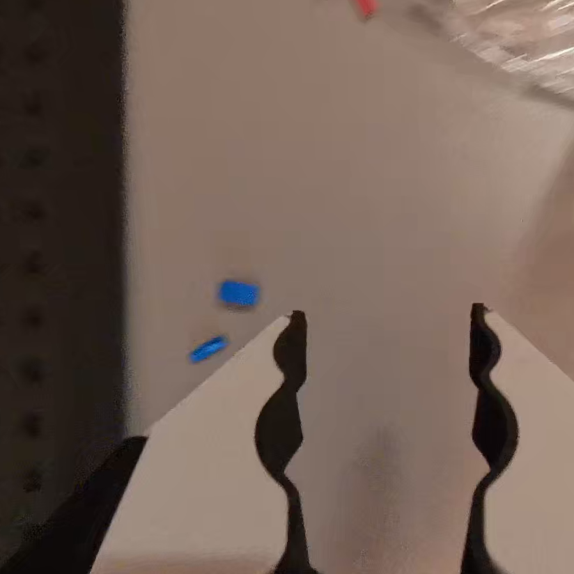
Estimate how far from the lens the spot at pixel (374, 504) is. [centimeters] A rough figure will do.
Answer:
Somewhere near 22 centimeters.
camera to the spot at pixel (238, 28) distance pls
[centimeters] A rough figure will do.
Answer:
Somewhere near 27 centimeters.
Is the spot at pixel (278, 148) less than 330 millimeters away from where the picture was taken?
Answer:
yes
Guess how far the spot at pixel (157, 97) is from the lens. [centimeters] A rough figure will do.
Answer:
That's 27 centimeters.
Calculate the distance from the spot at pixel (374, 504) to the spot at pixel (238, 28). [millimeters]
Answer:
I get 211 millimeters.
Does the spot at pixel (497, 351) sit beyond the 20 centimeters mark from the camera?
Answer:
no
